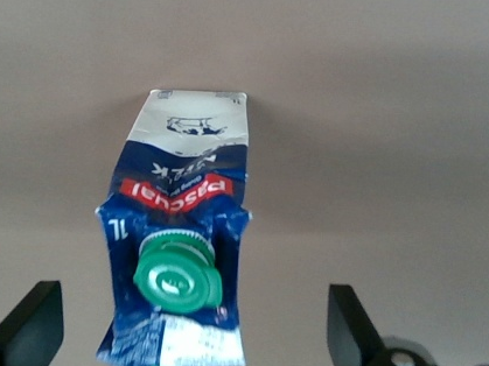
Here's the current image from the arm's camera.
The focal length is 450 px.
[request] Quick check: the round green cap wider than 0.013 m? (Y/N)
[reply] Y
[request] Please tell me the depth of the round green cap as seen from the camera. No need to be exact.
[reply] approximately 0.17 m
